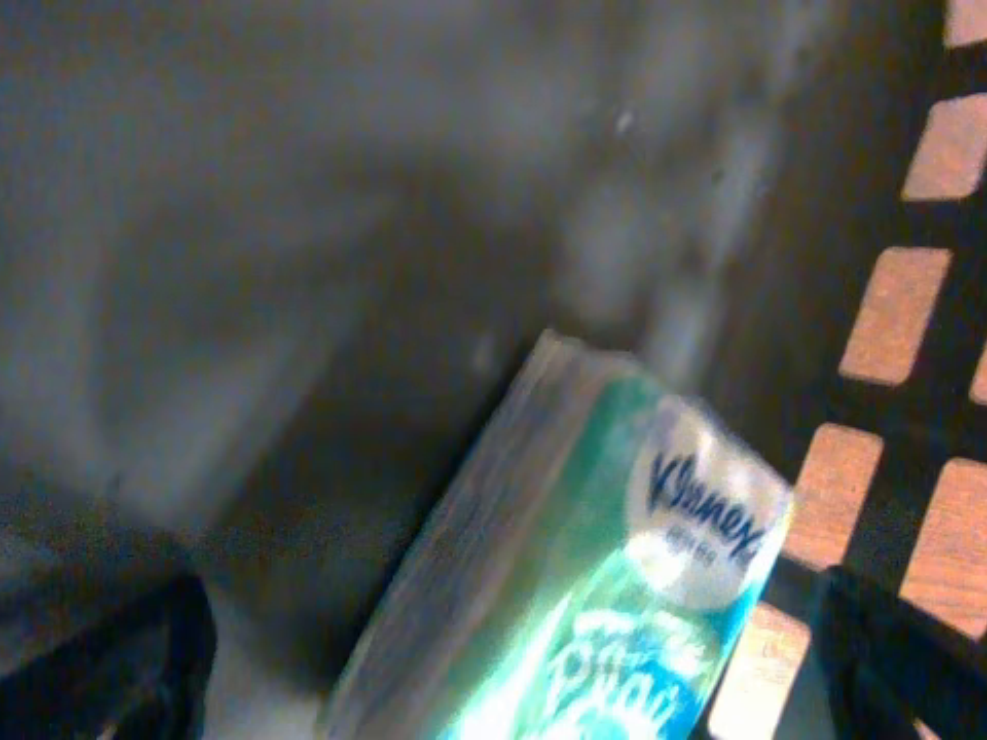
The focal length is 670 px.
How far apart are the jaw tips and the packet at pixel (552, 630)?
0.3 inches.
